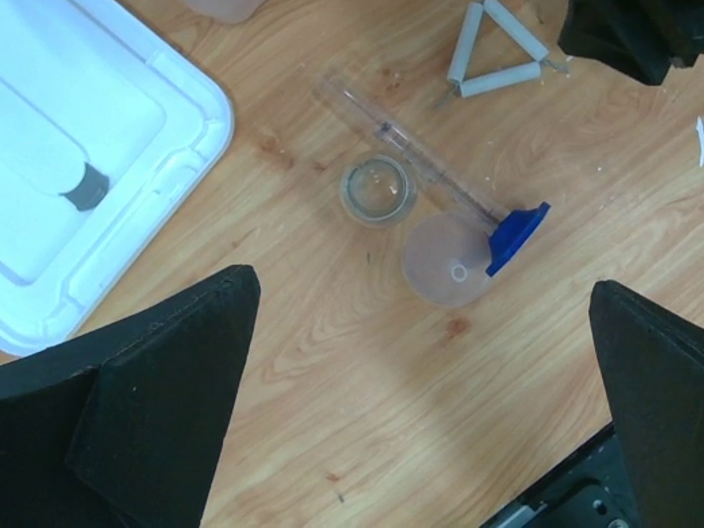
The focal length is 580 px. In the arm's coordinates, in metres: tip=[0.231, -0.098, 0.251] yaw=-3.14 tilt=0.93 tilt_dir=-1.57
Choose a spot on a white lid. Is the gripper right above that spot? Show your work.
White lid: at (23, 97)
Spot straight below the gripper: (423, 258)
Error right in the picture ≈ -0.270 m
Error up in the picture ≈ 0.101 m
Picture right, in the arm's axes = (cos(yaw), sin(yaw)) = (cos(-3.14), sin(-3.14)) = (-1.000, -0.002)
Picture up, in the arm's axes = (-sin(yaw), cos(yaw)) = (0.002, -1.000)
Move = error right · picture right + error up · picture up = -0.270 · (-1.000, -0.002) + 0.101 · (0.002, -1.000) = (0.270, -0.100) m
New position = tip + move = (0.231, -0.098) + (0.270, -0.100) = (0.501, -0.198) m
Length of the move = √(0.270² + (-0.100)²) = 0.288 m
Lined up (within 0.02 m)? 0.288 ≥ 0.02, so no
